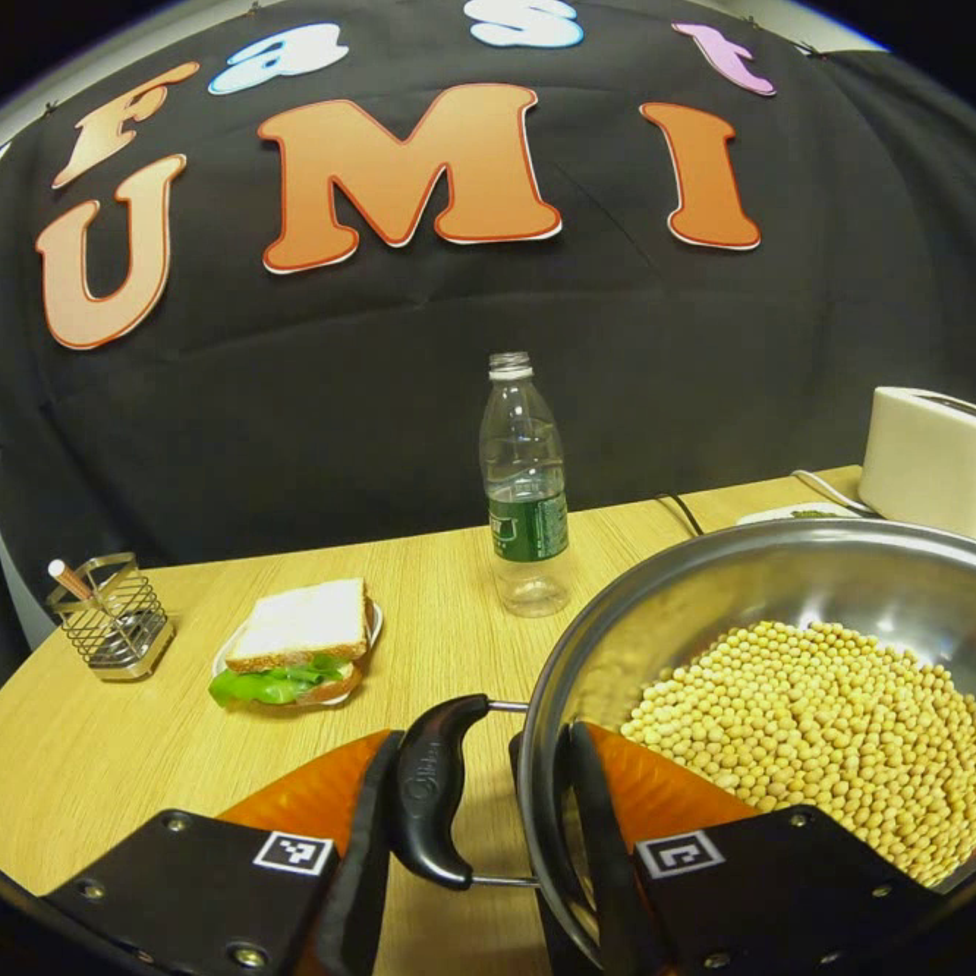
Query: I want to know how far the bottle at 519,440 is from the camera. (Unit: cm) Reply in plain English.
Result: The bottle at 519,440 is at a depth of 30.4cm.
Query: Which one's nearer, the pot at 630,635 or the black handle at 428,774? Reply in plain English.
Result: The pot at 630,635 and the black handle at 428,774 differ in depth, and the closer of them is the black handle.
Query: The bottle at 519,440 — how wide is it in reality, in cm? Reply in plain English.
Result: A grasp on the bottle at 519,440 requires a jaw opening of about 5.5cm.
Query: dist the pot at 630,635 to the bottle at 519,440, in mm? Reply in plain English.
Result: Measured in 3D, the distance from the pot at 630,635 to the bottle at 519,440 is 174mm.
